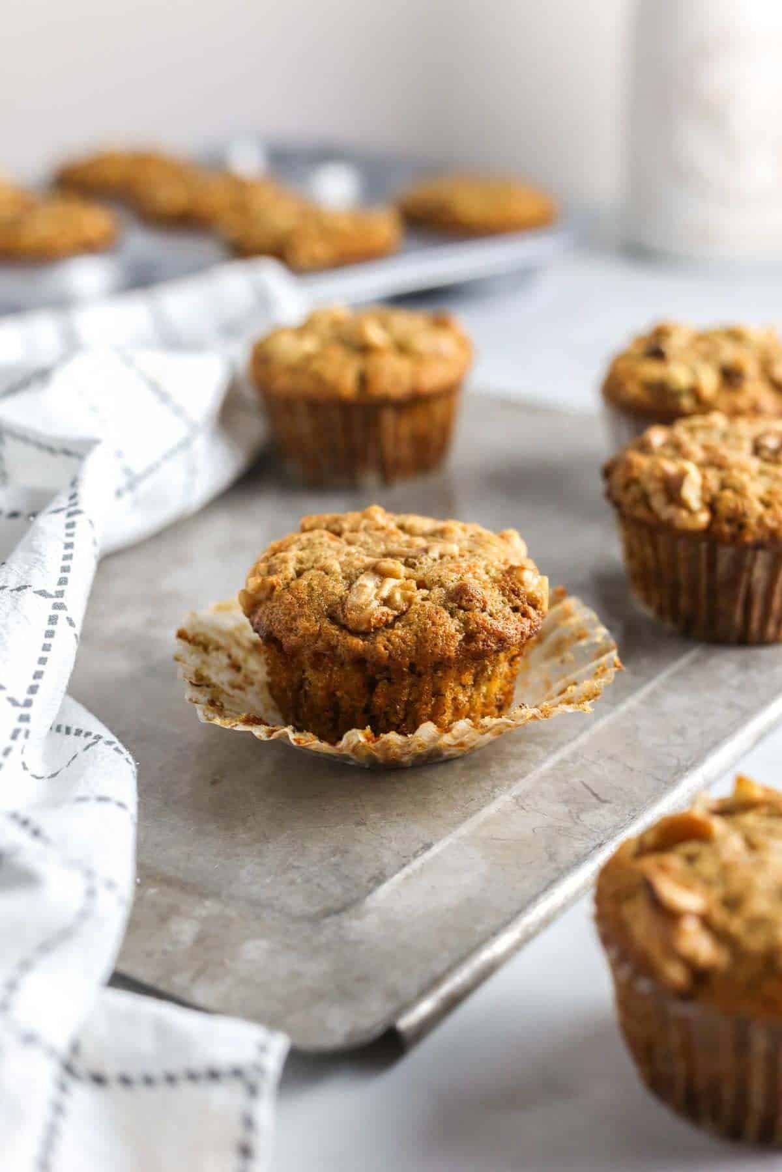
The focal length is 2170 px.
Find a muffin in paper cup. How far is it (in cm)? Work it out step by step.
Position in the image: (393, 639)
Endpoints: (182, 646), (607, 635)
Size in pixels = √((607 - 182)² + (646 - 635)²) = 425 px
Real size ≈ 9.9 cm
Distance = focal length × real size / size in pixels = 2170 × 9.9 / 425 = 50.5 cm
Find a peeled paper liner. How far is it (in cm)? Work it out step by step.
Position in the image: (253, 709)
Endpoints: (186, 688), (612, 678)
Size in pixels = √((612 - 186)² + (688 - 678)²) = 426 px
Real size ≈ 10.3 cm
Distance = focal length × real size / size in pixels = 2170 × 10.3 / 426 = 52.5 cm
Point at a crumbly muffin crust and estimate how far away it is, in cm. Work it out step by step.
Position in the image: (396, 590)
Endpoints: (246, 585), (547, 592)
Size in pixels = √((547 - 246)² + (592 - 585)²) = 301 px
Real size ≈ 7.0 cm
Distance = focal length × real size / size in pixels = 2170 × 7.0 / 301 = 50.5 cm
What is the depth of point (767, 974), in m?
0.385
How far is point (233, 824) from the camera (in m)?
0.484
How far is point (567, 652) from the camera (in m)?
0.535
